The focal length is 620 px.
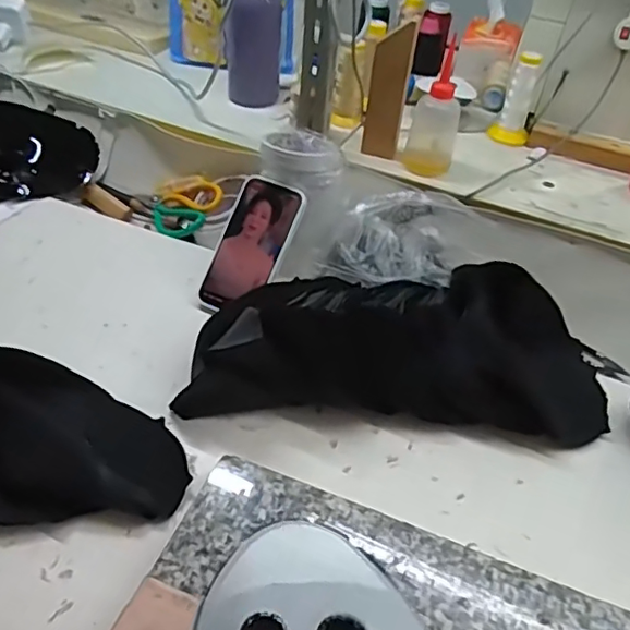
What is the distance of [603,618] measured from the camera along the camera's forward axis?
47.7 centimetres

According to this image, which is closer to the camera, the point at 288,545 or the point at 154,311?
the point at 288,545

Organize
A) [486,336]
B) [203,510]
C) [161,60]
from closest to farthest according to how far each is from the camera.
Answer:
1. [203,510]
2. [486,336]
3. [161,60]

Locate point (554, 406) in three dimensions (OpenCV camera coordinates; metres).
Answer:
(0.246, 0.093, 0.638)

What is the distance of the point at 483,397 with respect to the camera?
625 millimetres

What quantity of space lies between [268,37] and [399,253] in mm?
420

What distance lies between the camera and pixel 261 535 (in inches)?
19.71

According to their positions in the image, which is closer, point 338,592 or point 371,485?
point 338,592

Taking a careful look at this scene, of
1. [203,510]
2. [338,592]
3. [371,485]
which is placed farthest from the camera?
[371,485]

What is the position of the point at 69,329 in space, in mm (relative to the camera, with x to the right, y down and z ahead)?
(-276, 17, 699)

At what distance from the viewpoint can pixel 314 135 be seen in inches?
30.43

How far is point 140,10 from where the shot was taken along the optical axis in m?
1.208

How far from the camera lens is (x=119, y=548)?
0.511 m

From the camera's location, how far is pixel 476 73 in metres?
1.048

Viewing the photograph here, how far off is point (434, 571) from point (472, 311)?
0.875 ft

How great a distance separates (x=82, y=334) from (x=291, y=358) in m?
0.258

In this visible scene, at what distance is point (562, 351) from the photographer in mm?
690

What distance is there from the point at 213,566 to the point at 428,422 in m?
0.256

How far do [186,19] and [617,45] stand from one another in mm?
654

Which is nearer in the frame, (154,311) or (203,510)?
(203,510)

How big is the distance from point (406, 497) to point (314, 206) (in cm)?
35.3

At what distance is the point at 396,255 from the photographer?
0.745m

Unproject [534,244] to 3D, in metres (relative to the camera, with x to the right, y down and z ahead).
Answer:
(0.274, -0.088, 0.775)
